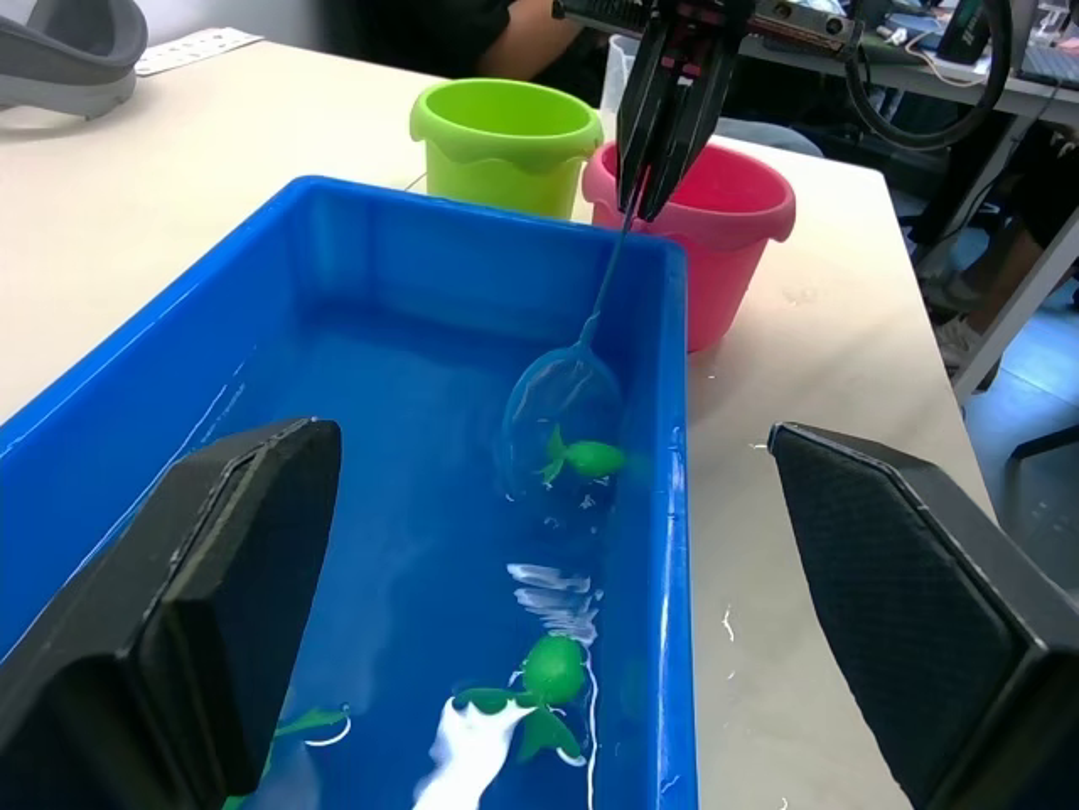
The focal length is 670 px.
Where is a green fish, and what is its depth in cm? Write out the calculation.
Location: (594, 459)
Edge pixels: (549, 454), (607, 475)
Span in the image = √((607 - 549)² + (475 - 454)²) = 62 px
Actual span ≈ 2.6 cm
Depth = focal length × actual span / span in the image = 670 × 2.6 / 62 = 28.1 cm
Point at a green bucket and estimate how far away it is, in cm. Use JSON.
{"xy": [511, 144], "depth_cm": 33.8}
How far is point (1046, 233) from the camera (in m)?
1.21
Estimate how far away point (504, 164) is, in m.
0.35
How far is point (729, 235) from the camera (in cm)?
28.2
